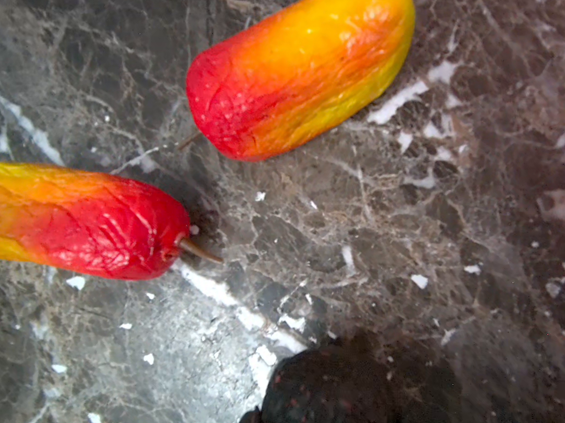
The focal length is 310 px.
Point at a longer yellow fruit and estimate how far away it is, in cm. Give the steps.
Position in the image: (287, 79)
Opposite edges: (199, 128), (414, 8)
Span in pixels = √((414 − 199)² + (128 − 8)²) = 246 px
Actual span ≈ 7.6 cm
Depth = focal length × actual span ÷ span in pixels = 310 × 7.6 ÷ 246 = 9.6 cm
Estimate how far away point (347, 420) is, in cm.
7.6
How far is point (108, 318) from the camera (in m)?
0.132
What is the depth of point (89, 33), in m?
0.140
